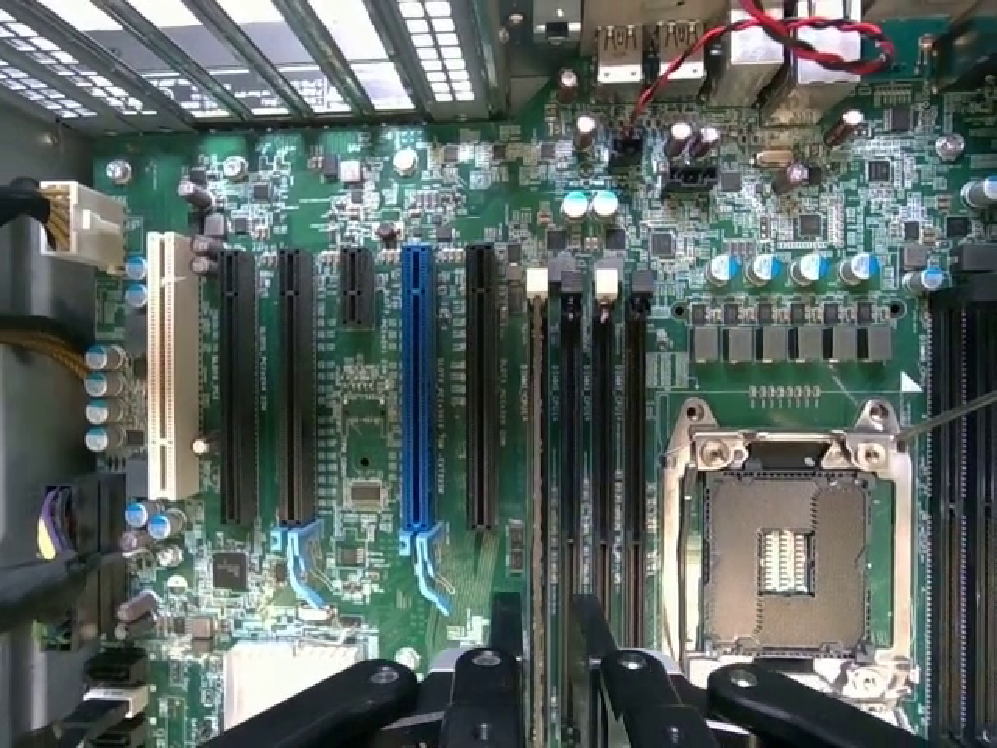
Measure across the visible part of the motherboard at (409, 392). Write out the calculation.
Actual size ≈ 27.2 cm
Endpoints: (94, 402), (932, 377)
Size in the image = √((932 - 94)² + (402 - 377)²) = 838 px
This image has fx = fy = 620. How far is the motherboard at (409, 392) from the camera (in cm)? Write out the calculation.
Distance = focal length × actual size / size in the image = 620 × 27.2 / 838 = 20.1 cm
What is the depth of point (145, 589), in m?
0.21
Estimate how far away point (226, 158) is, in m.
0.21
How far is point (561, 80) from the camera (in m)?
0.19
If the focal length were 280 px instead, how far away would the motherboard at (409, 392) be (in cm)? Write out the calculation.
Distance = focal length × actual size / size in the image = 280 × 27.2 / 838 = 9.1 cm
